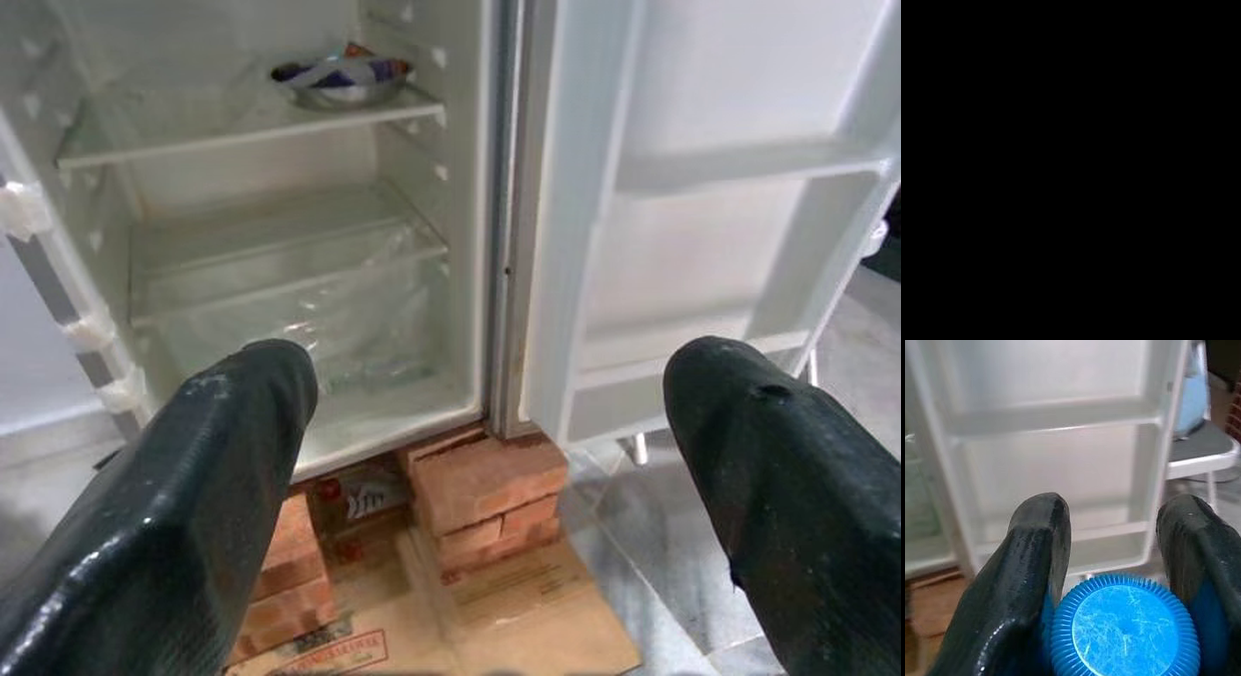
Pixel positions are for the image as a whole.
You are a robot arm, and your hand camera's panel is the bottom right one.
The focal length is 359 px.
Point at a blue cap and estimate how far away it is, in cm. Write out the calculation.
Pixel: (1124, 629)
Opposite edges: (1051, 639), (1197, 639)
Size in the image = 1197 - 1051 = 146 px
Physical size ≈ 2.7 cm
Distance = focal length * physical size / size in the image = 359 * 2.7 / 146 = 6.6 cm
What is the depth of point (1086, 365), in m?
0.547
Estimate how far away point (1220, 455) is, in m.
0.873
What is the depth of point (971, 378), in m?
0.511
